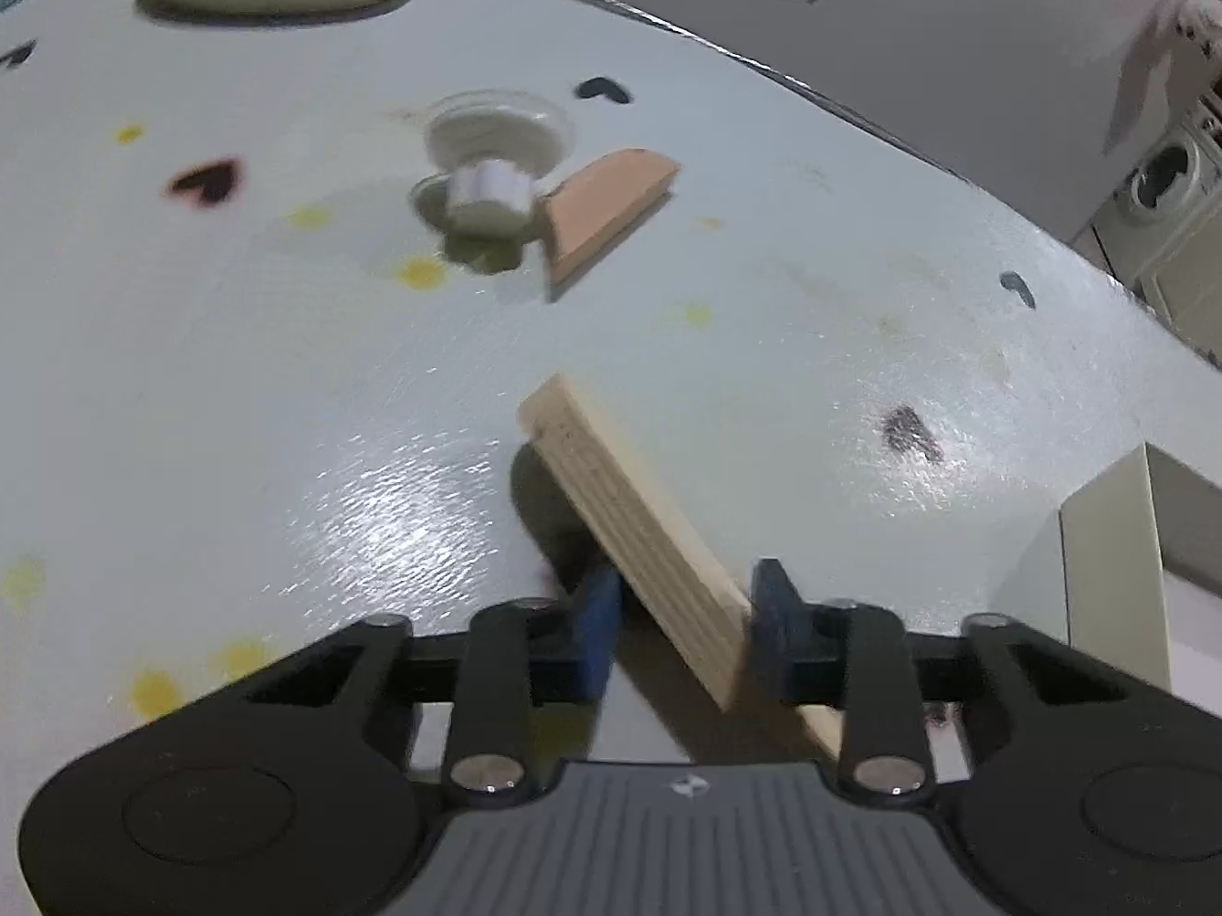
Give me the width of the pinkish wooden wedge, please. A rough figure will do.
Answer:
3 centimeters
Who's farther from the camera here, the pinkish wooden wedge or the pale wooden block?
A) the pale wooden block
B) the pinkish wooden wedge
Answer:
B)
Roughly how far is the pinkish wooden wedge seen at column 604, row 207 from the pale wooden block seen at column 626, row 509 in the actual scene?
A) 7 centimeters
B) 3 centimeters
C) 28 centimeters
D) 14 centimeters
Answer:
D)
